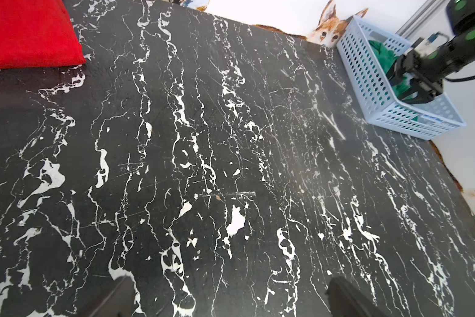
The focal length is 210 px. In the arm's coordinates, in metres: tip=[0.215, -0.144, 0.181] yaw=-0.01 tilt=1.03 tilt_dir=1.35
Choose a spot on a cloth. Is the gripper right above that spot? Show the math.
Cloth: at (7, 29)
Spot straight below the gripper: (182, 293)
Offset right in the image: about -0.258 m
Offset up in the image: about 0.273 m
Image right, in the arm's axes = (cos(yaw), sin(yaw)) = (cos(-0.01), sin(-0.01)) = (1.000, -0.010)
Image up, in the arm's axes = (-sin(yaw), cos(yaw)) = (0.010, 1.000)
Move = offset right * image right + offset up * image up = -0.258 * (1.000, -0.010) + 0.273 * (0.010, 1.000) = (-0.255, 0.276) m
Target = tip + move = (0.215, -0.144) + (-0.255, 0.276) = (-0.040, 0.132) m
Distance to move = sqrt((-0.255)^2 + 0.276^2) = 0.376 m
Lined up (within 0.02 m)? 0.376 >= 0.02, so no
